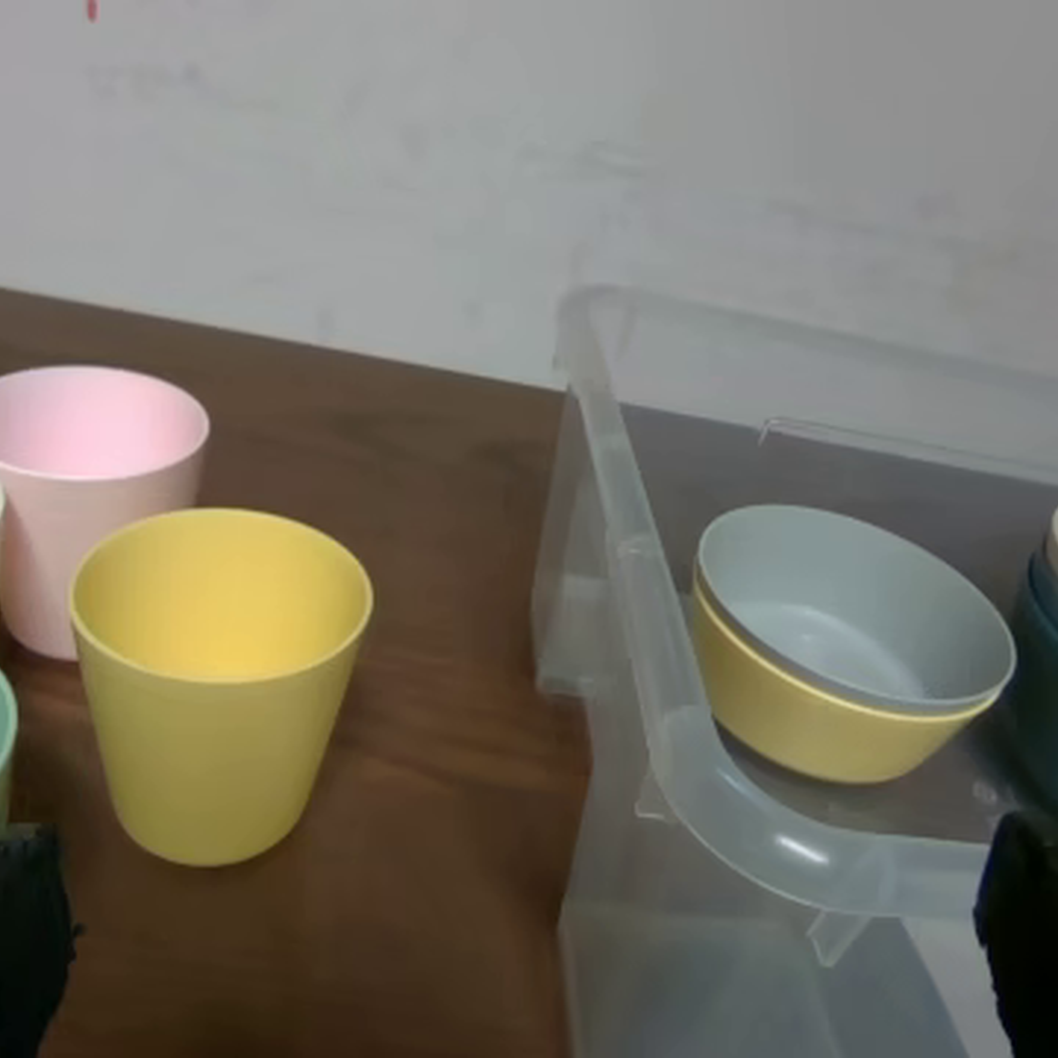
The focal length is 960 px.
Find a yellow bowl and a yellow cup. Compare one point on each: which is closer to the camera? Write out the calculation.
Yellow bowl: pixel (815, 733), depth ≈ 32.6 cm
Yellow cup: pixel (221, 598), depth ≈ 29.2 cm
Comparison: 29.2 < 32.6
Closer to the camera: yellow cup
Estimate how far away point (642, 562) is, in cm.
20.8
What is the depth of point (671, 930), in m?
0.20
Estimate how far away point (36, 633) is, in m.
0.32
